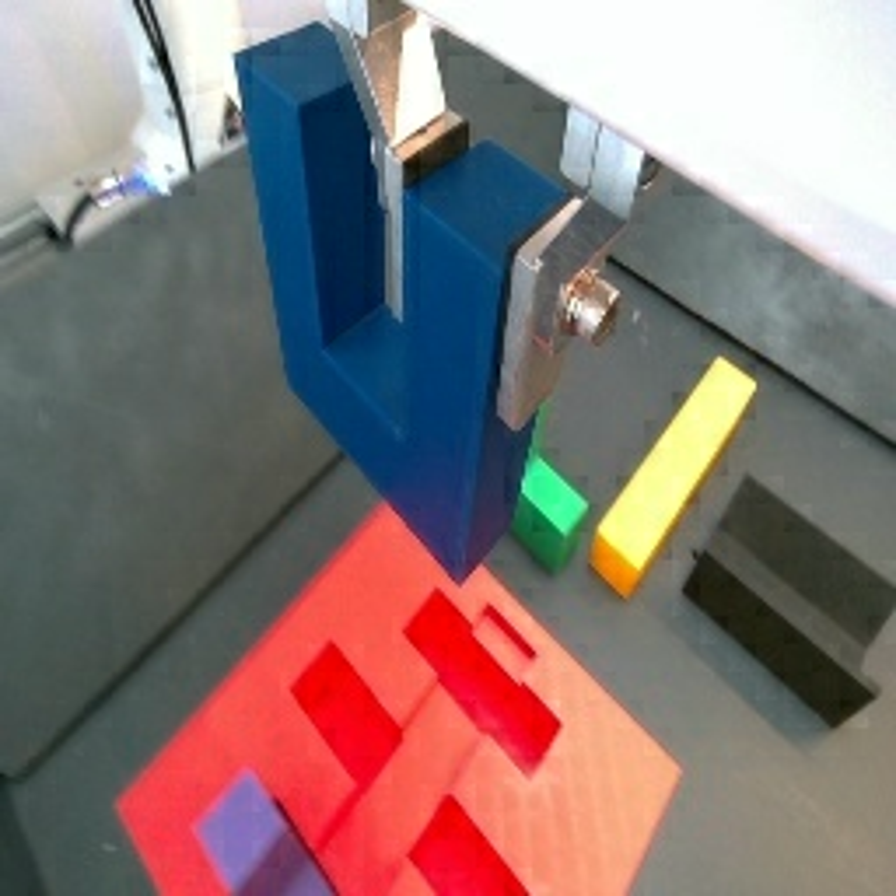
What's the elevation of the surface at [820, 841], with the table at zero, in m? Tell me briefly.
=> It's 0.000m up.
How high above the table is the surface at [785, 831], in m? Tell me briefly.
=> Its height is 0.000m.
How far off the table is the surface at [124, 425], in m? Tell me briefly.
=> Its height is 0.089m.
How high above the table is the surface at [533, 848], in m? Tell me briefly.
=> It's 0.053m up.
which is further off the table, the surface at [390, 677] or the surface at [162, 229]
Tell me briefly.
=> It's the surface at [162, 229].
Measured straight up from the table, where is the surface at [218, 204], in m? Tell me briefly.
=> It's 0.143m up.
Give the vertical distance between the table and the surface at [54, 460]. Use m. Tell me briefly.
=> Its height is 0.097m.
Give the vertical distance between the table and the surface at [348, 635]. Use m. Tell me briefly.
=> Its height is 0.054m.
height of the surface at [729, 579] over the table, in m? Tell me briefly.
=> It's 0.043m up.
